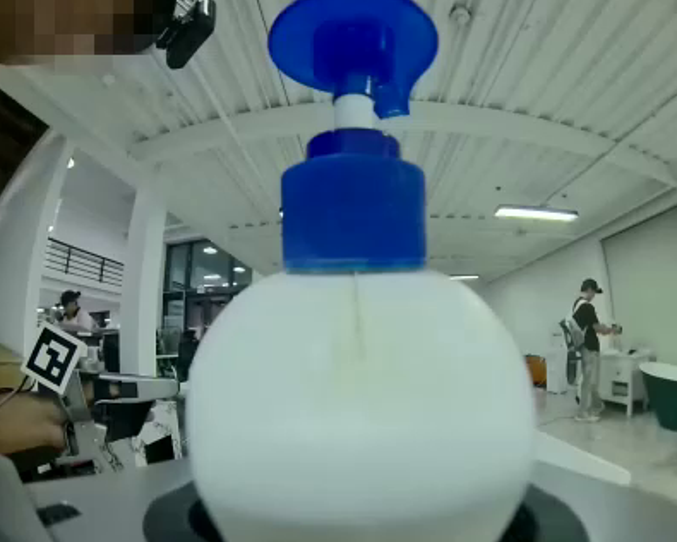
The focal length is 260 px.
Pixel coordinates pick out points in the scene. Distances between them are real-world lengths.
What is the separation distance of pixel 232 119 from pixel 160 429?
2.259 m

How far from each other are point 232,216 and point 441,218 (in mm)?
2901

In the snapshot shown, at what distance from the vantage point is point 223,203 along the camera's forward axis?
3094 millimetres

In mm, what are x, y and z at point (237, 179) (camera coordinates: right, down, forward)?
(-1064, -985, 2662)

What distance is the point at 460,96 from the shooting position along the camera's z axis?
1.683 meters

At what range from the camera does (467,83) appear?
1.556 meters

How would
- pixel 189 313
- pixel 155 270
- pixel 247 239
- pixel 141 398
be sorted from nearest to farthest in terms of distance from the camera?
pixel 141 398
pixel 155 270
pixel 247 239
pixel 189 313

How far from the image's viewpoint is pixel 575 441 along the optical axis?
1.621m

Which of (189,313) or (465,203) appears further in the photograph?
(189,313)

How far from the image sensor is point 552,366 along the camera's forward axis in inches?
140.00

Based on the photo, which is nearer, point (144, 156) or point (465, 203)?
point (144, 156)

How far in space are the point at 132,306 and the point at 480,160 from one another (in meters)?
3.428

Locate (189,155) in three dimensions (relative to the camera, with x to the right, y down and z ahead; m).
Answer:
(-1.373, -1.102, 2.210)

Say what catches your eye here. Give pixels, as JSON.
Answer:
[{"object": "white bottle", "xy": [359, 427]}]

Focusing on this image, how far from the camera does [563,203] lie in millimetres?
2813

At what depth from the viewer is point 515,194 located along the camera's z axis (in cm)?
281.6

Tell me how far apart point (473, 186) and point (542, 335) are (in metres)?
3.646

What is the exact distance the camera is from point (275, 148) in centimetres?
227.5
